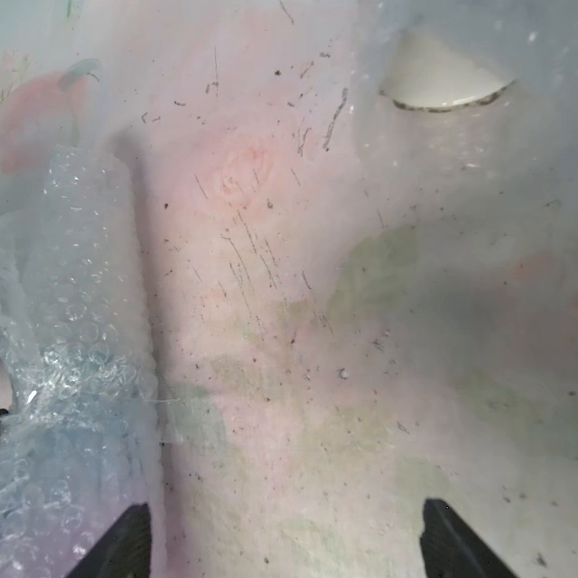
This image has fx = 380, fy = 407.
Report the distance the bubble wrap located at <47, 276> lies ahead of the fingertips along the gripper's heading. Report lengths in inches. 4.3 in
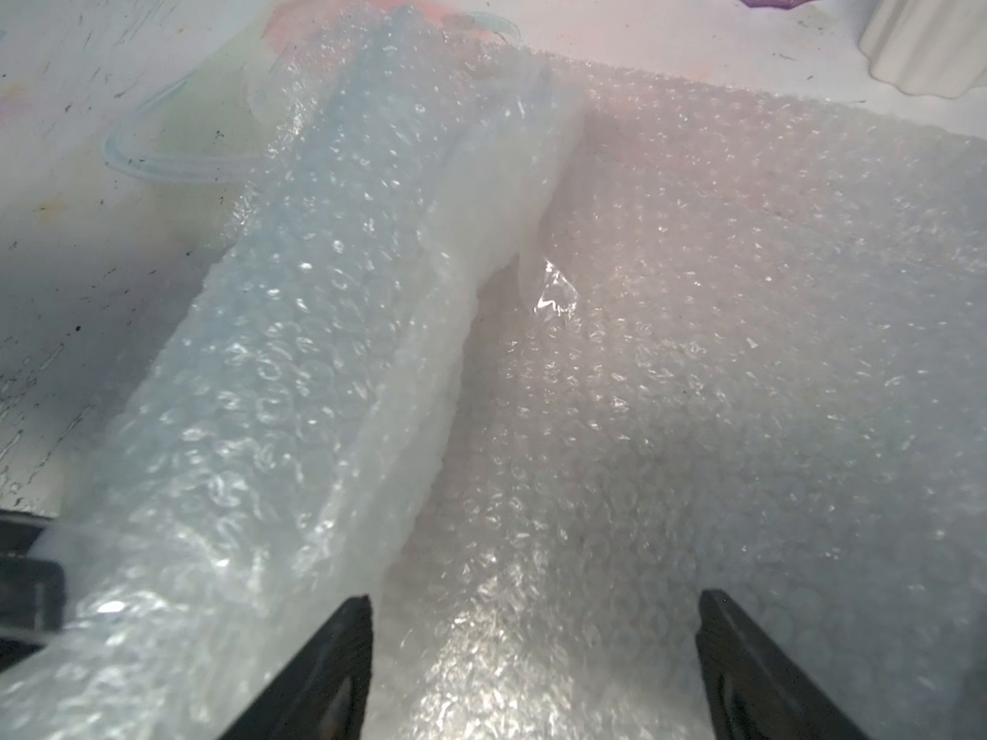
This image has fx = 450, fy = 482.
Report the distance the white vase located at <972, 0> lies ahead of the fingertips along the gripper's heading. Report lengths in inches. 5.6 in
